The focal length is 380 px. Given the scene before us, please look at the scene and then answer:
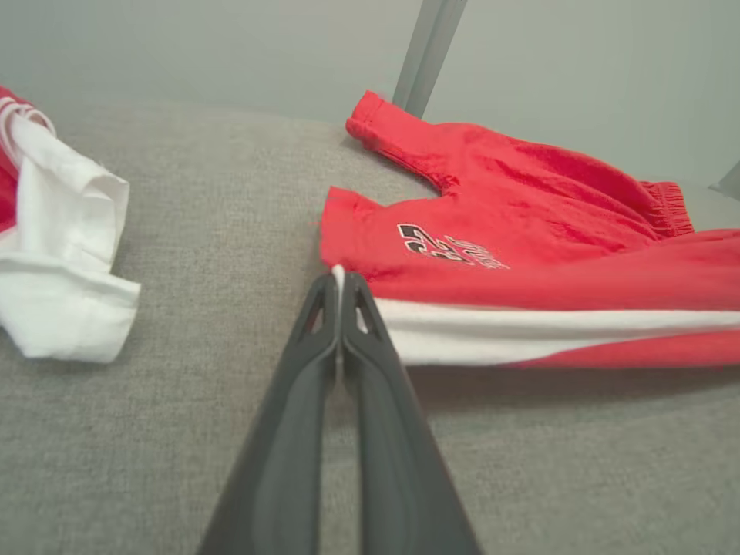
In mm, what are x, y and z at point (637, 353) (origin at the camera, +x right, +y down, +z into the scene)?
(110, 31, 165)

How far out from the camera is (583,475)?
0.538ft

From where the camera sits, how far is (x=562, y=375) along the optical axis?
7.71 inches

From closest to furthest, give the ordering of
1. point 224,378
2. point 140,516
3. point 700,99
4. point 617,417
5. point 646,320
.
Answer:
point 140,516, point 224,378, point 646,320, point 617,417, point 700,99

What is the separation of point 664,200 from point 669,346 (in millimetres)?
225

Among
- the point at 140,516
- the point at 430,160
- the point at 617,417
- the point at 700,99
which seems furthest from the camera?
the point at 700,99

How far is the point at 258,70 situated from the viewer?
21.94 inches

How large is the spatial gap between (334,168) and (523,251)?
0.463ft

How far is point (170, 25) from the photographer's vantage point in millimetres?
478

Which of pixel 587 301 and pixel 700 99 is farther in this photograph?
pixel 700 99

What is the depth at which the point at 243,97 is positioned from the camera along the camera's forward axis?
0.577 m

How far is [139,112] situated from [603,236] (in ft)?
1.179

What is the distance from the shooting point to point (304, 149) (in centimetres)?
29.0

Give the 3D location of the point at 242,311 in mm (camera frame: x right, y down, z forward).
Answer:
(-57, 15, 165)

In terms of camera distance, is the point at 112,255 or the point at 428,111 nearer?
the point at 112,255

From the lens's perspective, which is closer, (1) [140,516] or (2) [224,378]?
(1) [140,516]

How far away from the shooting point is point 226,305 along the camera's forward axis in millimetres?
165

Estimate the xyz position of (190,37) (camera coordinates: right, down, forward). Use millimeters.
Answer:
(-255, -346, 497)

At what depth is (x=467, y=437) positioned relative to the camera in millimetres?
158

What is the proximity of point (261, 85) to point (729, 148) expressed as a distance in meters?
1.185

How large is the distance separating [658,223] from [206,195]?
358mm

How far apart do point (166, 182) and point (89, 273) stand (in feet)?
0.372

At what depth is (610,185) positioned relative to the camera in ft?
1.114
